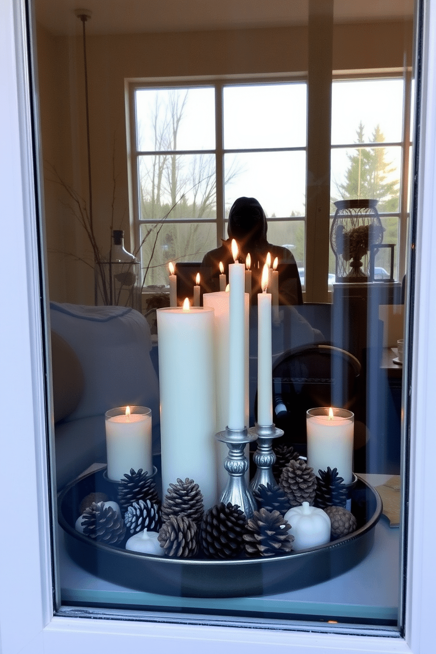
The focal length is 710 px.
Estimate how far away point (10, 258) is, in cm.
81.3
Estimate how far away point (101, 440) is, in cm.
99.9
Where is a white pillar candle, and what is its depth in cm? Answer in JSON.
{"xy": [187, 399], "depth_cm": 93.0}
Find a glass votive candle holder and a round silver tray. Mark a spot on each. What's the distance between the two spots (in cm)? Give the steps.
Glass votive candle holder: pixel (128, 441), depth ≈ 99.7 cm
Round silver tray: pixel (214, 569), depth ≈ 83.0 cm
Gap across the image ≈ 17.4 cm
Depth gap = 99.7 − 83.0 = 16.7 cm
Straight-line distance = √(gap across the image² + depth gap²) = √(17.4² + 16.7²) = 24.1 cm
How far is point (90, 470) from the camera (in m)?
0.961
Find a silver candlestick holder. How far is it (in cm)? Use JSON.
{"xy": [237, 469], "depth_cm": 88.2}
